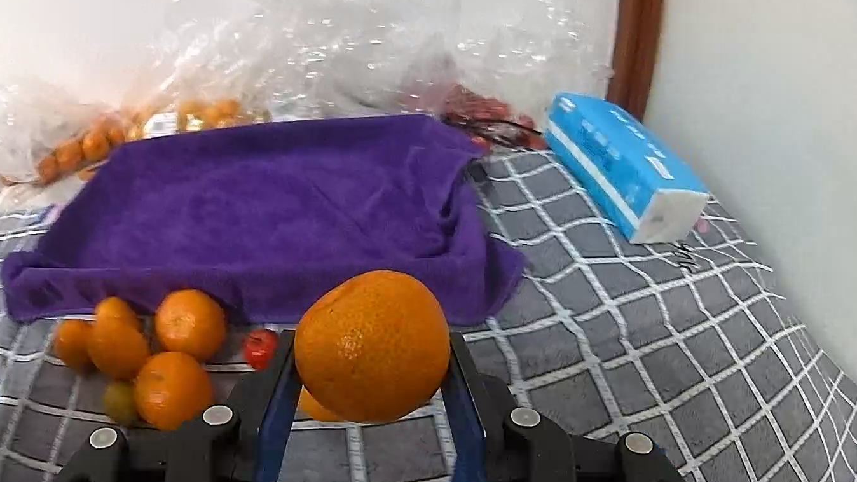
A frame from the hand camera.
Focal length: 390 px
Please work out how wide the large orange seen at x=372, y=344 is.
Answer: That'd be about 39 mm.
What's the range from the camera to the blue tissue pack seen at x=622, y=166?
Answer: It's about 253 mm away.
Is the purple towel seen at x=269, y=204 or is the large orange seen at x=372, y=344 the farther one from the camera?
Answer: the purple towel
